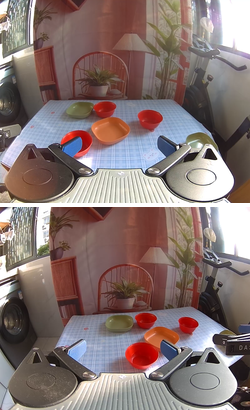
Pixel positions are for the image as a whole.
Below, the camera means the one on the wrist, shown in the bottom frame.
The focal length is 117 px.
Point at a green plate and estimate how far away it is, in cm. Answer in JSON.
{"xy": [119, 323], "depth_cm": 65.5}
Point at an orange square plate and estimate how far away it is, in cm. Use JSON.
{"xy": [161, 336], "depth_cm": 53.0}
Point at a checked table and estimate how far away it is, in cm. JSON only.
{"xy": [100, 341], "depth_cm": 52.5}
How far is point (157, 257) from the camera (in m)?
0.744
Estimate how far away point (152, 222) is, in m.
0.622
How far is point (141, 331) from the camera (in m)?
0.586
